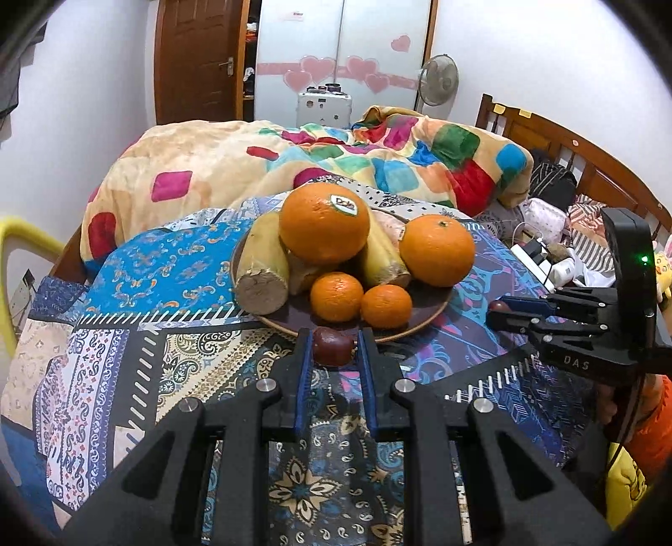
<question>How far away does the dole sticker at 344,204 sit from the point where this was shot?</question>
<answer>16.5 cm</answer>
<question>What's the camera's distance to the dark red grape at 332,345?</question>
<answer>11.8 cm</answer>
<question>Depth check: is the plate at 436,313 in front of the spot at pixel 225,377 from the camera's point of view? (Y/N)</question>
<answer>N</answer>
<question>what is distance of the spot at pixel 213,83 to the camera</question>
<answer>172.6 cm</answer>
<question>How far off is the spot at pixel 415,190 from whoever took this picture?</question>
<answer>55.5 cm</answer>
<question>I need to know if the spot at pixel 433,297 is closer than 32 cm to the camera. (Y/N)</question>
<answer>Y</answer>
